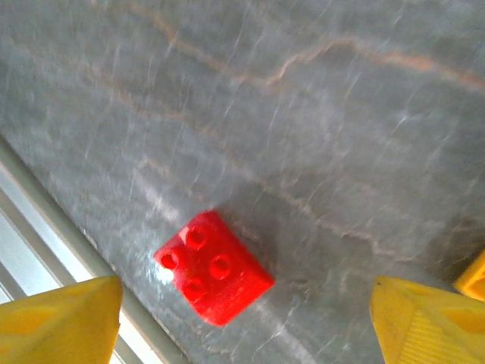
Ignoring left-right and up-down, how far ahead of the fingers along the gripper's pointing direction is the red lego @ (214, 268) (cm)?
Answer:
2.9
Is the red lego @ (214, 268) further left than the gripper is? Yes or no?
Answer:
yes
